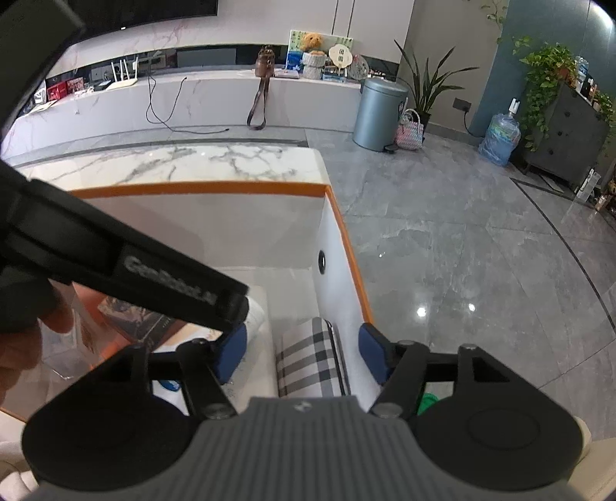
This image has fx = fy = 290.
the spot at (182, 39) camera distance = 1252 mm.
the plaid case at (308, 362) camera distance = 205 mm.
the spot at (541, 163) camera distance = 1758 mm.
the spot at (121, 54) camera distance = 1207 mm.
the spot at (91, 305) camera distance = 206 mm.
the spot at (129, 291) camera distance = 68 mm.
